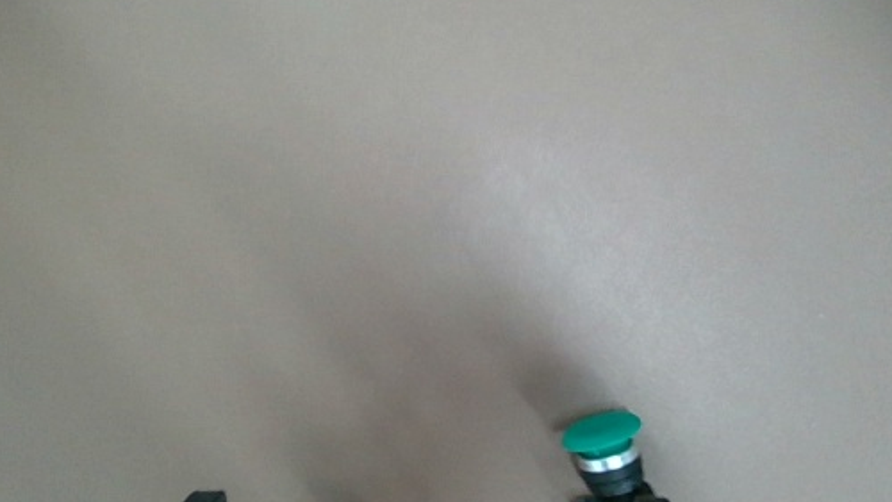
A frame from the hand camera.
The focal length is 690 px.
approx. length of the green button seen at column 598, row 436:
1.4 inches
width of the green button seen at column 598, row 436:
0.8 inches
